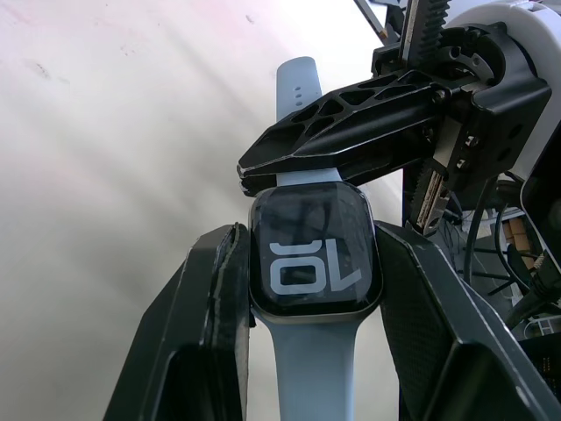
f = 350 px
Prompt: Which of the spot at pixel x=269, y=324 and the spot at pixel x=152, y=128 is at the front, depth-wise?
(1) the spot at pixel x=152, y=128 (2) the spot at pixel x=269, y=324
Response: 2

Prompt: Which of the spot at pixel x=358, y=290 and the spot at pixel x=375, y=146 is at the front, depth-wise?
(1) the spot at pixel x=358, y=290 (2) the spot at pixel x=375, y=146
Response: 1

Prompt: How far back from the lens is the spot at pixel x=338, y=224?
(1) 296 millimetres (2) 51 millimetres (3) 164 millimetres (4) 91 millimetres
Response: 4

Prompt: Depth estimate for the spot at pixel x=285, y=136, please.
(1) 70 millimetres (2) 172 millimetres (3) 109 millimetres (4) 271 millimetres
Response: 3

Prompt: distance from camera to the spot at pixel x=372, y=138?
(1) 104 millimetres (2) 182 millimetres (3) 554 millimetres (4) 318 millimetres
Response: 1

